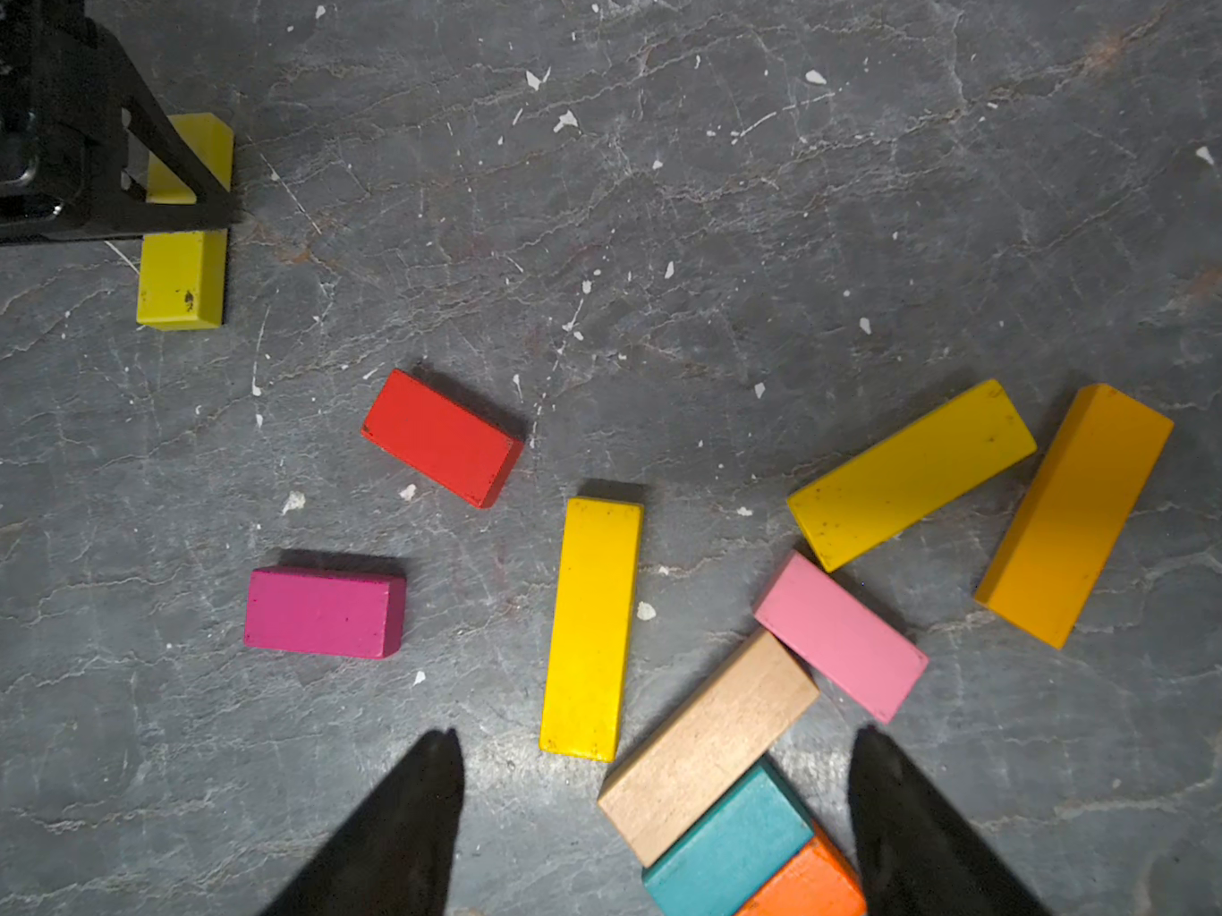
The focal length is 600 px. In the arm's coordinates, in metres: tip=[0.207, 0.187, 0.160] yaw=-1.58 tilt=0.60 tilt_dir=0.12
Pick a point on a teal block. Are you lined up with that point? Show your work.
Teal block: at (751, 833)
Spot straight below the gripper: (704, 600)
Error right in the image ≈ 0.018 m
Error up in the image ≈ -0.077 m
Image right, in the arm's axes = (cos(yaw), sin(yaw)) = (cos(-1.58), sin(-1.58)) = (-0.009, -1.000)
Image up, in the arm's axes = (-sin(yaw), cos(yaw)) = (1.000, -0.009)
Move = error right × image right + error up × image up = 0.018 × (-0.009, -1.000) + (-0.077) × (1.000, -0.009) = (-0.077, -0.017) m
Target = tip + move = (0.207, 0.187) + (-0.077, -0.017) = (0.130, 0.170) m
Length of the move = √((-0.077)² + (-0.017)²) = 0.079 m
Lined up (within 0.02 m)? 0.079 ≥ 0.02, so no
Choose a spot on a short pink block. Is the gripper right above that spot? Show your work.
Short pink block: at (852, 647)
Spot straight below the gripper: (704, 600)
Error right in the image ≈ 0.056 m
Error up in the image ≈ -0.012 m
Image right, in the arm's axes = (cos(yaw), sin(yaw)) = (cos(-1.58), sin(-1.58)) = (-0.009, -1.000)
Image up, in the arm's axes = (-sin(yaw), cos(yaw)) = (1.000, -0.009)
Move = error right × image right + error up × image up = 0.056 × (-0.009, -1.000) + (-0.012) × (1.000, -0.009) = (-0.013, -0.056) m
Target = tip + move = (0.207, 0.187) + (-0.013, -0.056) = (0.194, 0.131) m
Length of the move = √((-0.013)² + (-0.056)²) = 0.057 m
Lined up (within 0.02 m)? 0.057 ≥ 0.02, so no
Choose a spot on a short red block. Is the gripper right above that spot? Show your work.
Short red block: at (422, 427)
Spot straight below the gripper: (704, 600)
Error right in the image ≈ -0.115 m
Error up in the image ≈ 0.065 m
Image right, in the arm's axes = (cos(yaw), sin(yaw)) = (cos(-1.58), sin(-1.58)) = (-0.009, -1.000)
Image up, in the arm's axes = (-sin(yaw), cos(yaw)) = (1.000, -0.009)
Move = error right × image right + error up × image up = -0.115 × (-0.009, -1.000) + 0.065 × (1.000, -0.009) = (0.066, 0.114) m
Target = tip + move = (0.207, 0.187) + (0.066, 0.114) = (0.273, 0.301) m
Length of the move = √(0.066² + 0.114²) = 0.132 m
Lined up (within 0.02 m)? 0.132 ≥ 0.02, so no
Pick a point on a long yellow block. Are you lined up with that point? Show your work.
Long yellow block: at (1108, 442)
Spot straight below the gripper: (704, 600)
Error right in the image ≈ 0.153 m
Error up in the image ≈ 0.059 m
Image right, in the arm's axes = (cos(yaw), sin(yaw)) = (cos(-1.58), sin(-1.58)) = (-0.009, -1.000)
Image up, in the arm's axes = (-sin(yaw), cos(yaw)) = (1.000, -0.009)
Move = error right × image right + error up × image up = 0.153 × (-0.009, -1.000) + 0.059 × (1.000, -0.009) = (0.058, -0.154) m
Target = tip + move = (0.207, 0.187) + (0.058, -0.154) = (0.265, 0.033) m
Length of the move = √(0.058² + (-0.154)²) = 0.165 m
Lined up (within 0.02 m)? 0.165 ≥ 0.02, so no
